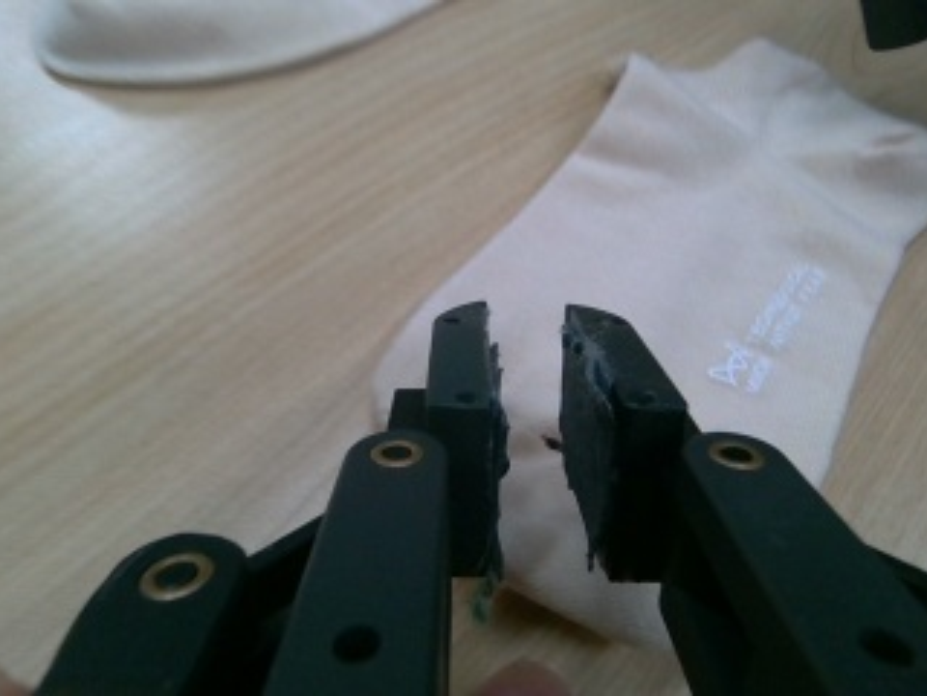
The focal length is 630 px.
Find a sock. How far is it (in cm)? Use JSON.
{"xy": [722, 224], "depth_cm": 16.1}
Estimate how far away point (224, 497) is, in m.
0.112
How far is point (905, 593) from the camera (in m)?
0.052
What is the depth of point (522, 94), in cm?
18.2
